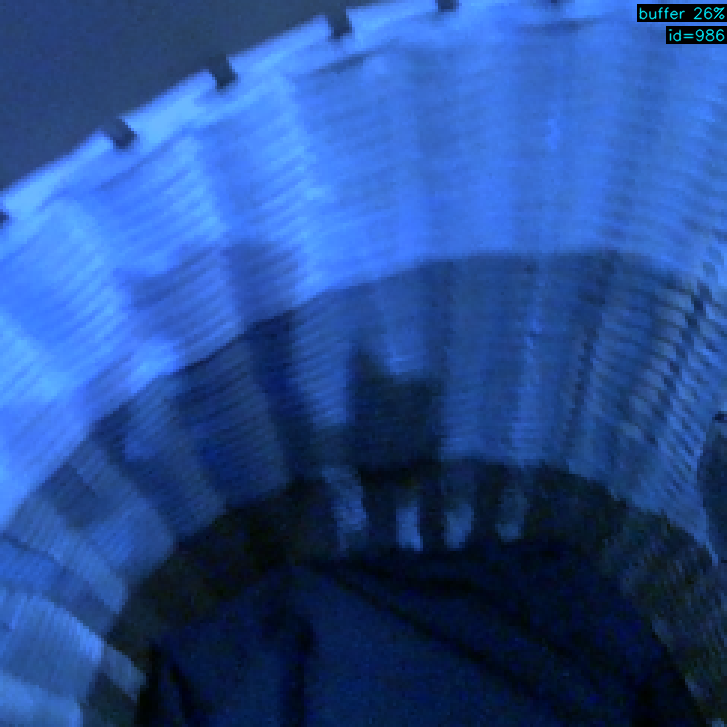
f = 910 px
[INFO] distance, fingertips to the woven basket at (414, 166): 23 centimetres.
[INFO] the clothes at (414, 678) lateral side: Right.
